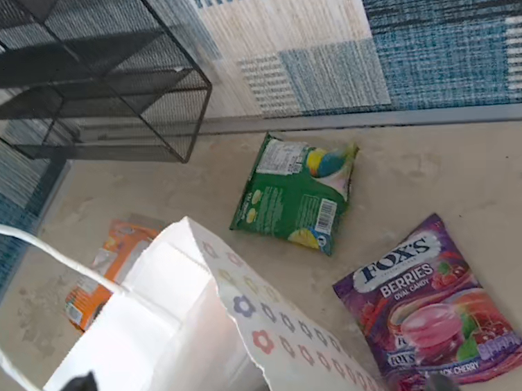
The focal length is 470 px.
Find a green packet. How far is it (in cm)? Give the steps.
Pixel: (294, 200)
Edges: (283, 237), (307, 144)
Size in pixels = sqrt((307 - 283)^2 + (237 - 144)^2) = 96 px
Real size ≈ 11.4 cm
Distance from the camera = focal length * real size / size in pixels = 470 * 11.4 / 96 = 55.8 cm
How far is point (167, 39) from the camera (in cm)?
62.0
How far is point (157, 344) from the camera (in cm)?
29.0
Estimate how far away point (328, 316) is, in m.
0.51
